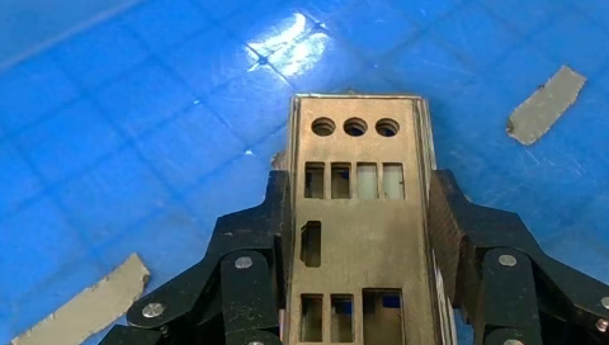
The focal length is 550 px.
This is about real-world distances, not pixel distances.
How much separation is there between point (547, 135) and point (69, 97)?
198mm

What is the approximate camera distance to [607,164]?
8.17 inches

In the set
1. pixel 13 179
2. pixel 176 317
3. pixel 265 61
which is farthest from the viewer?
pixel 265 61

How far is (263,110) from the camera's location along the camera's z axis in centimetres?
22.8

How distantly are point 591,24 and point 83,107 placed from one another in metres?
0.230

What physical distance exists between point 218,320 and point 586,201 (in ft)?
0.492

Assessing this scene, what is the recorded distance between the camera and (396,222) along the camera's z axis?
17.1 centimetres

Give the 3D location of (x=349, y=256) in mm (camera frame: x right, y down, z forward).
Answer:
(14, 25, 165)

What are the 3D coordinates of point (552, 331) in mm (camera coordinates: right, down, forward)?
(51, 33, 110)

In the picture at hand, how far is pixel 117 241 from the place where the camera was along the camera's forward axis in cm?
19.7

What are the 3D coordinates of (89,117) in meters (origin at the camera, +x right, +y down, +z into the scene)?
(-0.088, -0.023, 0.229)

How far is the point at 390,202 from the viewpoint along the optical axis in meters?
0.175

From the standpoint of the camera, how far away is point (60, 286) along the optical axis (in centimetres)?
18.8

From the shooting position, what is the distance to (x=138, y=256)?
0.633ft

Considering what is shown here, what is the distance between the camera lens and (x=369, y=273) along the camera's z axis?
0.530ft

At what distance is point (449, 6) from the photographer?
0.260 meters

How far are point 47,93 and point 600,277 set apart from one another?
227 mm

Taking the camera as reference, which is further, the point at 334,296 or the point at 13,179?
the point at 13,179

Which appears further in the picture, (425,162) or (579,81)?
(579,81)

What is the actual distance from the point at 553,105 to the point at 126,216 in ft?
0.572

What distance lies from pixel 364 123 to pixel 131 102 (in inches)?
4.02

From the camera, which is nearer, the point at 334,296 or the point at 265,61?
the point at 334,296

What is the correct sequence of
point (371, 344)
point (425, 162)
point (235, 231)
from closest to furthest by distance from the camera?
point (235, 231)
point (371, 344)
point (425, 162)
